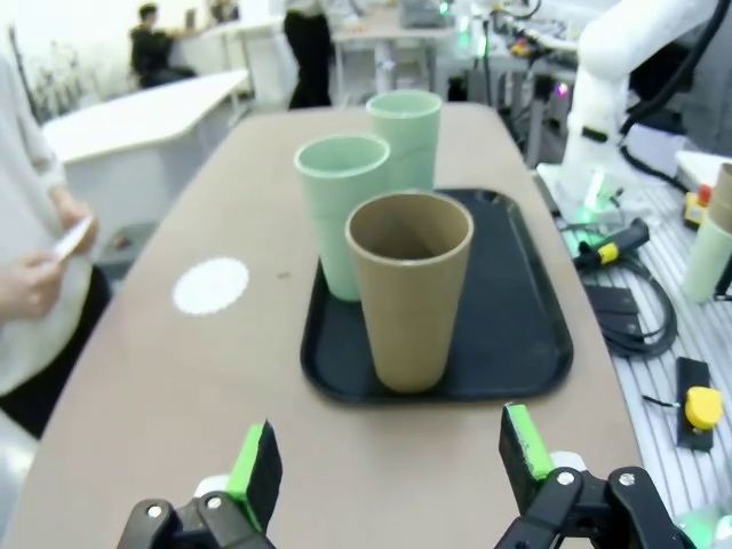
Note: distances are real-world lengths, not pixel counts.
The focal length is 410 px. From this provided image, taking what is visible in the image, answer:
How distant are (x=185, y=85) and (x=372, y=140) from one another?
1.369 m

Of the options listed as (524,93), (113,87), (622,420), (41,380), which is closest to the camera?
(622,420)

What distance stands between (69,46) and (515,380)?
17.709 feet

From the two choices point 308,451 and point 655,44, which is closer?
point 308,451

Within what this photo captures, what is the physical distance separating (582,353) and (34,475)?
1.926 ft

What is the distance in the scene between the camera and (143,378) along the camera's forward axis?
0.399m

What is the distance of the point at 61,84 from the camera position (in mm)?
3496

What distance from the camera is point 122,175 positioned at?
1.478 meters

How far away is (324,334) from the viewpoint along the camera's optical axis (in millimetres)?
424

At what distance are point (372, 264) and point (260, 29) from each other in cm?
366.2

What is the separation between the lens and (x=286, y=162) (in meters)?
0.728

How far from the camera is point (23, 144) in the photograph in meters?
0.489

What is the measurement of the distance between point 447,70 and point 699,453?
2110 millimetres

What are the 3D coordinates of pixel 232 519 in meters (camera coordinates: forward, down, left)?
(0.078, 0.053, 0.029)

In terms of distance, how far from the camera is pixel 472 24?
1.926 m

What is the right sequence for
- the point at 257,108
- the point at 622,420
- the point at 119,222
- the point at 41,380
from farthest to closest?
1. the point at 257,108
2. the point at 119,222
3. the point at 41,380
4. the point at 622,420

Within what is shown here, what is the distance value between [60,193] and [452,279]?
25.59 inches

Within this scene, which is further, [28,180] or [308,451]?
[28,180]

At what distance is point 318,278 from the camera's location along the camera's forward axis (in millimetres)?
467

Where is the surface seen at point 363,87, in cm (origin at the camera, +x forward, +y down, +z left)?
(311.0, -155.7, 1.8)

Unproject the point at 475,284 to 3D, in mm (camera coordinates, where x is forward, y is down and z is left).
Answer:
(460, 3, -124)

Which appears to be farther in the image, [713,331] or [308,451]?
[713,331]

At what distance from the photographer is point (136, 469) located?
318 millimetres
